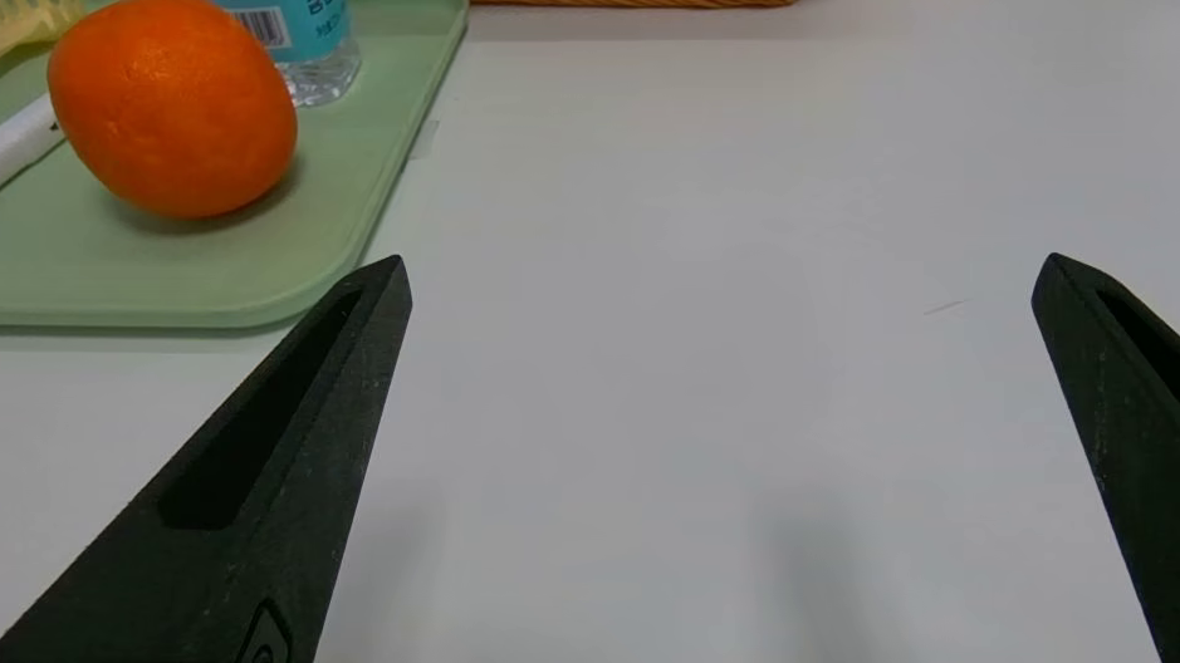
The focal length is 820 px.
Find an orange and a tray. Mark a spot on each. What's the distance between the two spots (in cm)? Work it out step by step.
Orange: pixel (170, 96), depth ≈ 25.9 cm
Tray: pixel (47, 256), depth ≈ 28.9 cm
Gap in the image plane ≈ 7.9 cm
Depth gap = 28.9 - 25.9 = 3.0 cm
Distance = √(gap in the image plane² + depth gap²) = √(7.9² + 3.0²) = 8.5 cm
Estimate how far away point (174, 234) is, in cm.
29.9
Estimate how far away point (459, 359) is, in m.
0.25
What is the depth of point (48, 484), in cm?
21.7
